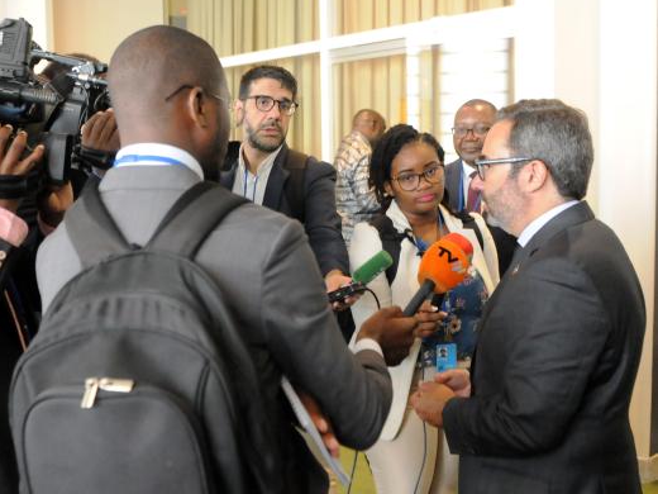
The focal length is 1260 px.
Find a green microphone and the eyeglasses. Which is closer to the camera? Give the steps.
Green microphone: at (362, 276), depth ≈ 320.0 cm
Eyeglasses: at (200, 88), depth ≈ 225.7 cm
Comparison: 225.7 < 320.0
Closer: eyeglasses
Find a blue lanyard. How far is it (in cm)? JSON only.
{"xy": [146, 158], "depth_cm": 225.3}
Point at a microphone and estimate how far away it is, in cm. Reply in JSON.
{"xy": [440, 269], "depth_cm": 306.8}
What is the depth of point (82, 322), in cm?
212.4
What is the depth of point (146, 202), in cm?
222.6
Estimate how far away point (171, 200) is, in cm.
222.0
